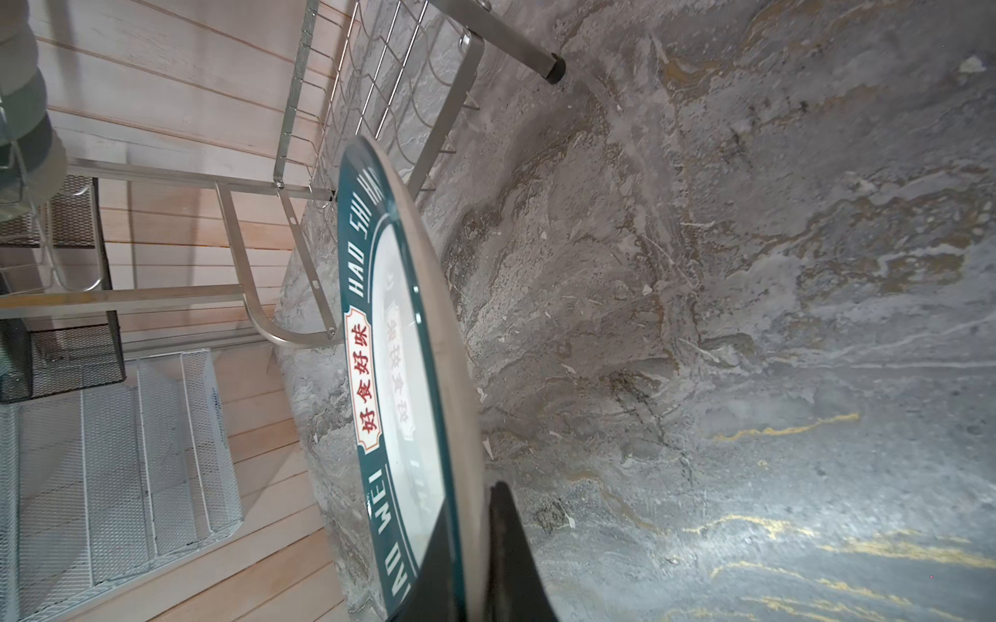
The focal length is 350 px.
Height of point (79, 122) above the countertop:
0.265 m
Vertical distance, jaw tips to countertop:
0.175 m
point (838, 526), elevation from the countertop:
0.000 m
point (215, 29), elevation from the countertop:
0.142 m
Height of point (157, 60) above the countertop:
0.193 m
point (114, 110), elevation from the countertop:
0.233 m
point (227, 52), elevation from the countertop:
0.129 m
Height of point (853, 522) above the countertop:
0.000 m
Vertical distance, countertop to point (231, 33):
0.127 m
